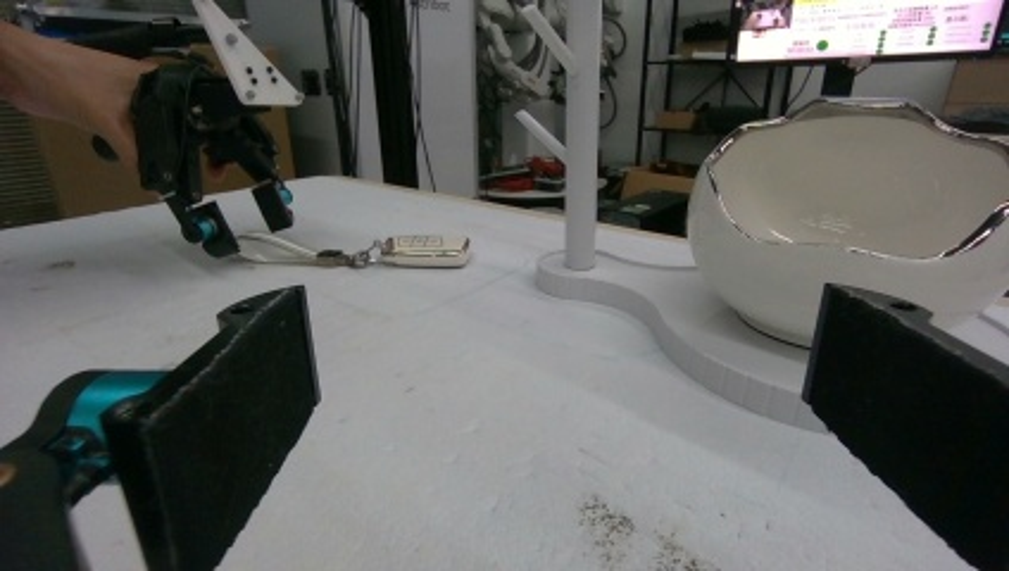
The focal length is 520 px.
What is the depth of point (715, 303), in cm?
28.4
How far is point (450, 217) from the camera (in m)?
0.512
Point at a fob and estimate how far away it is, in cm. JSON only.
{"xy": [429, 251], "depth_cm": 38.2}
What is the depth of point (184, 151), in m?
0.350
